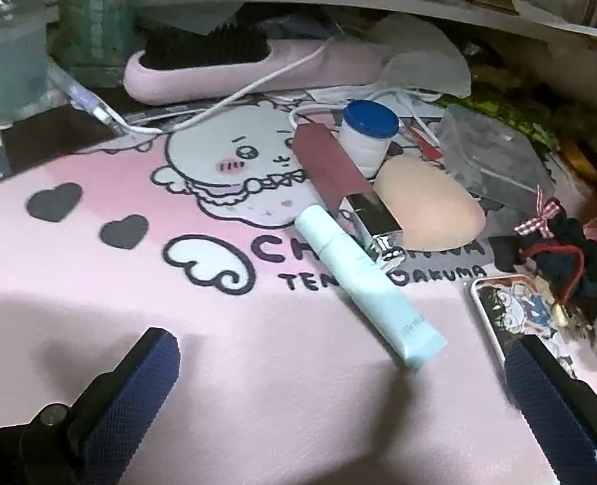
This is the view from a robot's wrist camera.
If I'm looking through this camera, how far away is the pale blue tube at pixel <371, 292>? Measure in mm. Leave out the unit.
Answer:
152
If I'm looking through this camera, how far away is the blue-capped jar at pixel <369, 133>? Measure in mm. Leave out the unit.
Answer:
189
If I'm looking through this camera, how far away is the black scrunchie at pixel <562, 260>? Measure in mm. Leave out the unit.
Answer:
165
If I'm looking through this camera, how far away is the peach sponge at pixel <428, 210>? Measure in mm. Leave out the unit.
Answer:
184
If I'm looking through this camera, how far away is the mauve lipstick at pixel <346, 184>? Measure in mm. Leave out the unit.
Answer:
181
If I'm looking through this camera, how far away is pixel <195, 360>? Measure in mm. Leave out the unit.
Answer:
129
